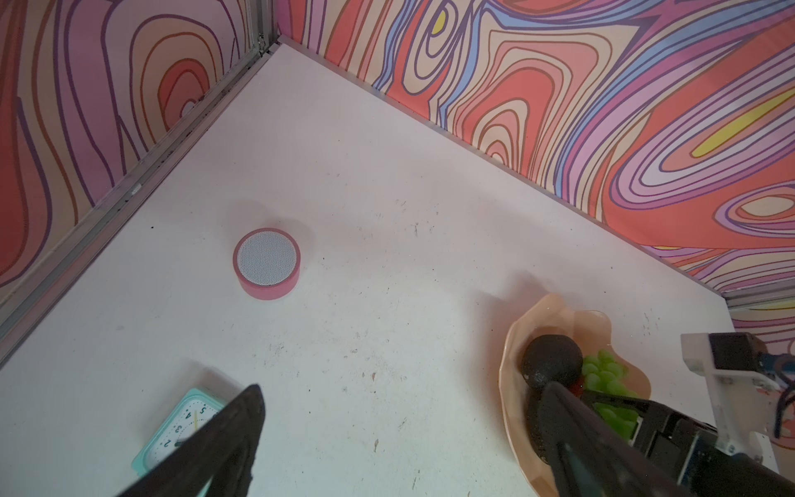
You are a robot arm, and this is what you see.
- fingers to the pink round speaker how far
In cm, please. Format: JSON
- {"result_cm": 22.8}
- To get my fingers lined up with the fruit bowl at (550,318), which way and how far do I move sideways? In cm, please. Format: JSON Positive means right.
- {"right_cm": 22.3}
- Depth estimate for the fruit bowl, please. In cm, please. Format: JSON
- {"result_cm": 40.2}
